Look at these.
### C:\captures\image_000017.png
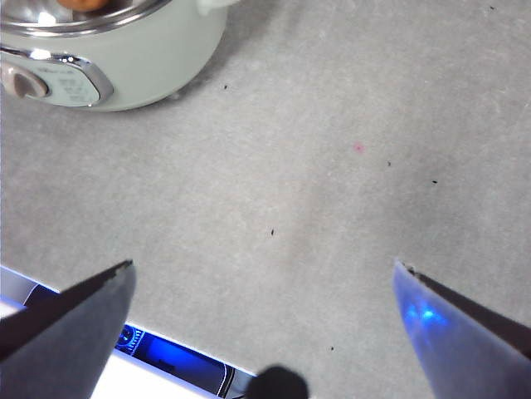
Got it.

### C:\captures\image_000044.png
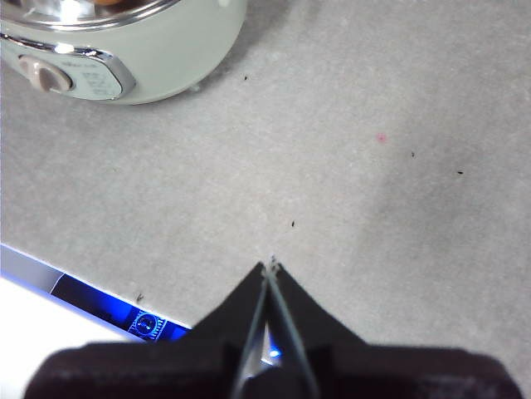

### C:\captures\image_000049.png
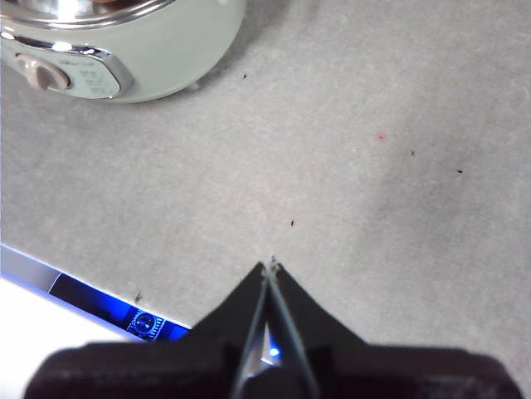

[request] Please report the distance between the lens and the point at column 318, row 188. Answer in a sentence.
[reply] The camera sees the point at column 318, row 188 at a depth of 15 inches.
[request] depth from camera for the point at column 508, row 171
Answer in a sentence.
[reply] In camera coordinates, the point at column 508, row 171 has a depth of 16 inches.
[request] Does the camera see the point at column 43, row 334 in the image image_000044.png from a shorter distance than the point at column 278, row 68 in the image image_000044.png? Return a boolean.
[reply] True
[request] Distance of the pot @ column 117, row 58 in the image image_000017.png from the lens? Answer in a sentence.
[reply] The camera is separated from the pot @ column 117, row 58 in the image image_000017.png by 12 inches.
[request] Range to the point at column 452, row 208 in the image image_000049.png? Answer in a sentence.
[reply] The distance from the camera to the point at column 452, row 208 in the image image_000049.png is 15 inches.
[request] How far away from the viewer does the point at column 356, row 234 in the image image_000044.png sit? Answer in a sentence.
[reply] The camera sees the point at column 356, row 234 in the image image_000044.png at a depth of 15 inches.
